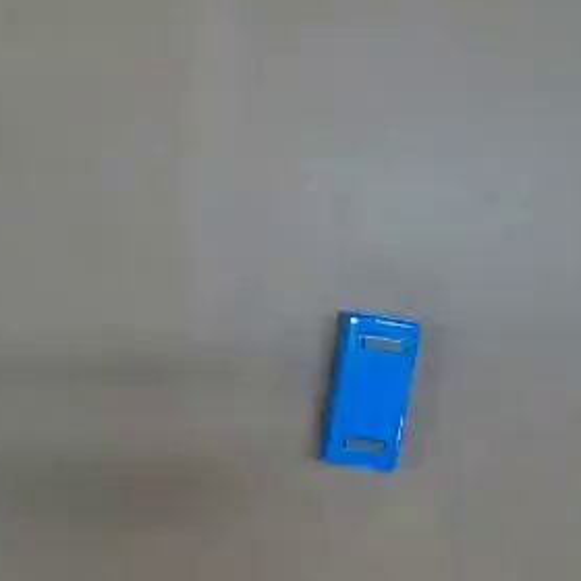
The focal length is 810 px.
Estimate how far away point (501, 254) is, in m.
0.584
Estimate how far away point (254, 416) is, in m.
0.598
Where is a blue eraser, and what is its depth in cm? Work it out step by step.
Pixel: (376, 345)
Edges: (361, 466), (381, 315)
Span in the image = sqrt((381 - 361)^2 + (466 - 315)^2) = 152 px
Physical span ≈ 10.7 cm
Distance = focal length * physical span / span in the image = 810 * 10.7 / 152 = 57.0 cm
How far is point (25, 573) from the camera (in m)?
0.614
